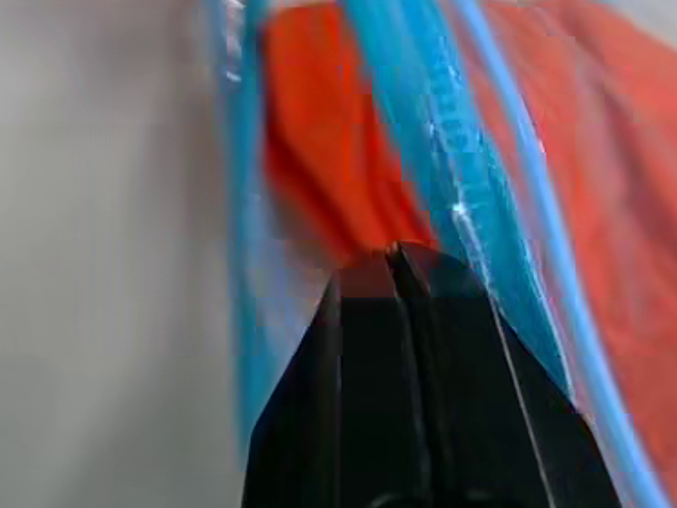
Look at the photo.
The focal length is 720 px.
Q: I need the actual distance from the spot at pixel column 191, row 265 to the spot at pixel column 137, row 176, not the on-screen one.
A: 2.7 cm
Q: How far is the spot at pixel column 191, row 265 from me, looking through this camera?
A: 16.2 cm
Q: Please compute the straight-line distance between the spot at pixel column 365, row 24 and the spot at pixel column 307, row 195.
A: 6.1 cm
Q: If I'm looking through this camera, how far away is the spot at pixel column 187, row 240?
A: 16.5 cm
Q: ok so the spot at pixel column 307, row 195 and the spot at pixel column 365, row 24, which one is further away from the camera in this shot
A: The spot at pixel column 307, row 195
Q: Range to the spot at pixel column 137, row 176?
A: 17.0 cm
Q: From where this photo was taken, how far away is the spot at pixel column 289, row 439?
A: 6.5 cm
